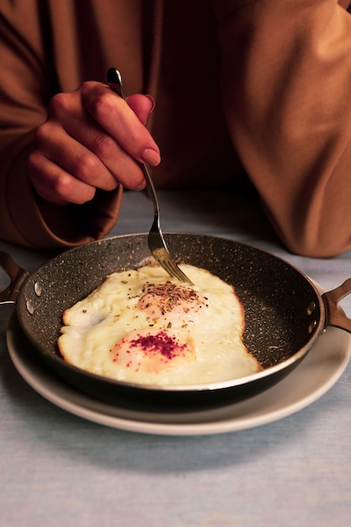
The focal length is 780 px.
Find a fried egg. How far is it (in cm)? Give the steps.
Pixel: (159, 330)
Edges: (63, 327), (241, 332)
Span in pixels = sqrt((241 - 63)^2 + (332 - 327)^2) = 178 px
Real span ≈ 11.1 cm
Depth = focal length * real span / span in pixels = 780 * 11.1 / 178 = 48.6 cm
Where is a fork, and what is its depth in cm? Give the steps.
Pixel: (156, 226)
Edges: (112, 67), (181, 281)
Span in pixels = sqrt((181 - 112)^2 + (281 - 67)^2) = 225 px
Real span ≈ 15.8 cm
Depth = focal length * real span / span in pixels = 780 * 15.8 / 225 = 54.8 cm
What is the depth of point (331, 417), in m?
0.434
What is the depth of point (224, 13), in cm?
59.6
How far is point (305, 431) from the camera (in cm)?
42.6
